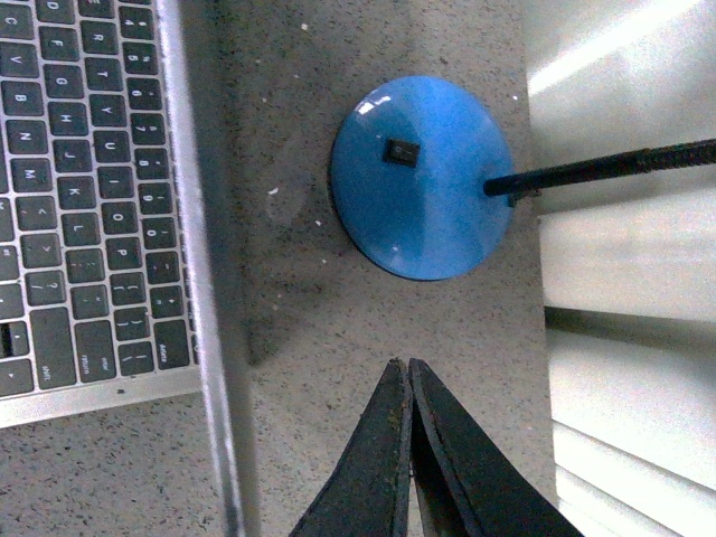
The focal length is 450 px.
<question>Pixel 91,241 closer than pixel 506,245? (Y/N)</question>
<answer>Y</answer>
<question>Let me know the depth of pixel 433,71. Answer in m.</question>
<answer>0.322 m</answer>
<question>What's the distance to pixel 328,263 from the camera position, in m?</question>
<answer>0.291 m</answer>
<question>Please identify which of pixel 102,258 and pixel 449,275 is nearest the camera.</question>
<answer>pixel 102,258</answer>
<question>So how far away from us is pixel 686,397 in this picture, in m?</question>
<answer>0.262 m</answer>
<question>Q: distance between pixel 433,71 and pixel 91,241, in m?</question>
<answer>0.251 m</answer>
